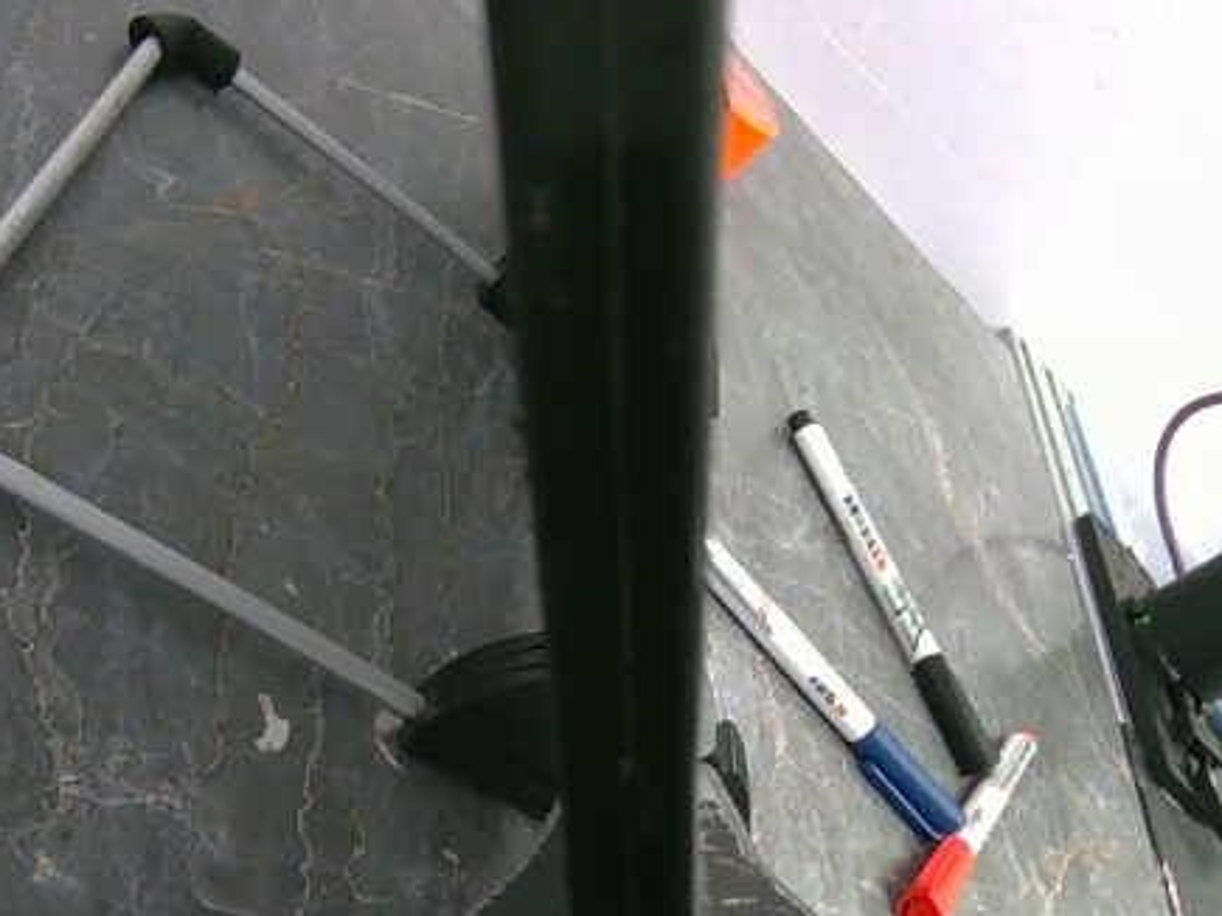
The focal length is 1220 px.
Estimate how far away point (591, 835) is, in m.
0.07
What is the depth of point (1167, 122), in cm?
73.3
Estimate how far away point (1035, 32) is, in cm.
70.0
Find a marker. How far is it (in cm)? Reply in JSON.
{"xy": [875, 560], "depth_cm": 41.4}
